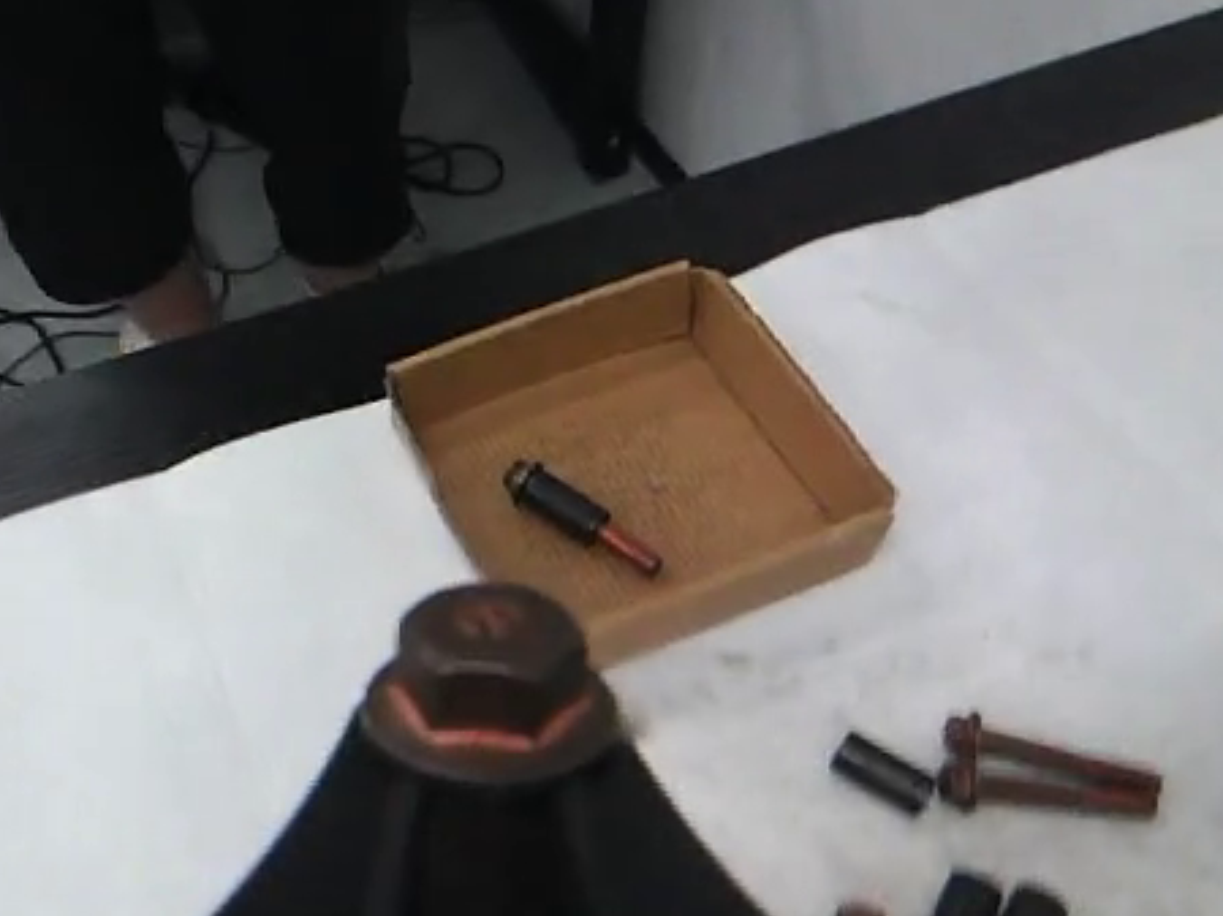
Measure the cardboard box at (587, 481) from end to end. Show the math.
Physical size: about 16.1 cm
Opposite edges: (458, 532), (817, 391)
Apparent size = sqrt((817 - 458)^2 + (532 - 391)^2) = 386 px
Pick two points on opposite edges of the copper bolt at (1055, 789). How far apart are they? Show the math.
Physical size: about 7.5 cm
Opposite edges: (938, 784), (1155, 794)
Apparent size = sqrt((1155 - 938)^2 + (794 - 784)^2) = 217 px
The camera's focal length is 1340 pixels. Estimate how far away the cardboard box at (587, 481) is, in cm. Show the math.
Distance from the camera = focal length * physical size / apparent size = 1340 * 16.1 / 386 = 55.9 cm
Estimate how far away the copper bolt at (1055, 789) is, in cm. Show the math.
Distance from the camera = focal length * physical size / apparent size = 1340 * 7.5 / 217 = 46.3 cm
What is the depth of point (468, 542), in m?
0.551
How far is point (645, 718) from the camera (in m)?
0.508
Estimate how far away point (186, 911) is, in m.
0.464
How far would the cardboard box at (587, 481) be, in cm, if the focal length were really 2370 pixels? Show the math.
Distance from the camera = focal length * physical size / apparent size = 2370 * 16.1 / 386 = 98.9 cm
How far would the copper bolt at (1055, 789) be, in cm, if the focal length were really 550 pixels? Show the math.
Distance from the camera = focal length * physical size / apparent size = 550 * 7.5 / 217 = 19.0 cm
